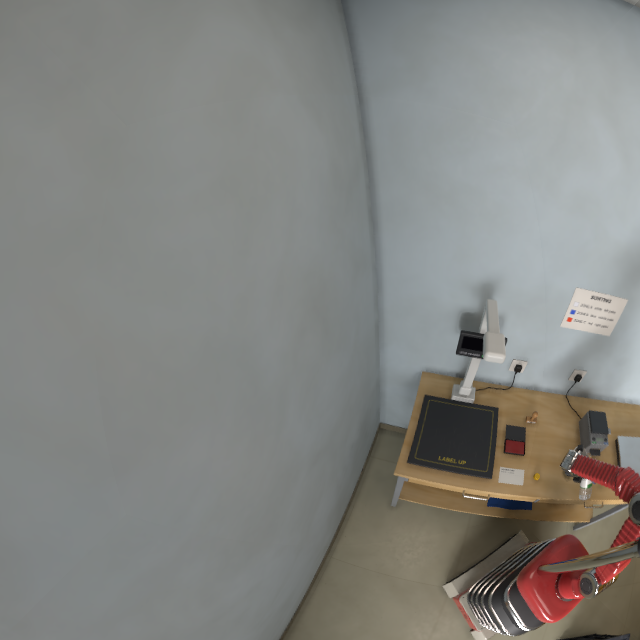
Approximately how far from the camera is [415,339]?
4.511ft

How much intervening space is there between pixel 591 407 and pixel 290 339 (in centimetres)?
165.8

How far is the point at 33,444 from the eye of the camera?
16.2 cm

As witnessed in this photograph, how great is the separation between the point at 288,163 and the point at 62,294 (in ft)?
1.481

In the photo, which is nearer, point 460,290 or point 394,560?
point 460,290

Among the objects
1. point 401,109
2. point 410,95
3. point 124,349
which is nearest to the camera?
point 124,349

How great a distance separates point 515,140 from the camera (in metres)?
0.634

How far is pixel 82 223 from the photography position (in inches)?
7.87

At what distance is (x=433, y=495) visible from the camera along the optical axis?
4.695 ft

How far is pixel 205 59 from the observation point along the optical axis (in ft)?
0.848

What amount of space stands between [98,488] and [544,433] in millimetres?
1617

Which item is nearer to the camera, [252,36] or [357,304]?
[252,36]

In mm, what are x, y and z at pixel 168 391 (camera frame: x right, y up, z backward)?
(-200, -95, -336)

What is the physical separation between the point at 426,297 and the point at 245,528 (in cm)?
108.7

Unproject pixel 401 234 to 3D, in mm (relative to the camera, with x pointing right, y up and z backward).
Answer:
(316, 332, -1051)

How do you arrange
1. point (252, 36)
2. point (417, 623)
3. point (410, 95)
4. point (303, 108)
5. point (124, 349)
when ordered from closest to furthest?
point (124, 349) → point (252, 36) → point (303, 108) → point (410, 95) → point (417, 623)

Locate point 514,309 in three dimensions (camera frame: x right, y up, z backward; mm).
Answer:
(823, 44, -1023)

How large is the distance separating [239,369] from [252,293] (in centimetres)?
13.2

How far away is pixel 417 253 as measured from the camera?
107.4 cm

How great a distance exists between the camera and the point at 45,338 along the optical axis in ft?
0.594

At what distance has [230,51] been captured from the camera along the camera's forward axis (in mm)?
287

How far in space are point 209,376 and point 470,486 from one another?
1.159 metres
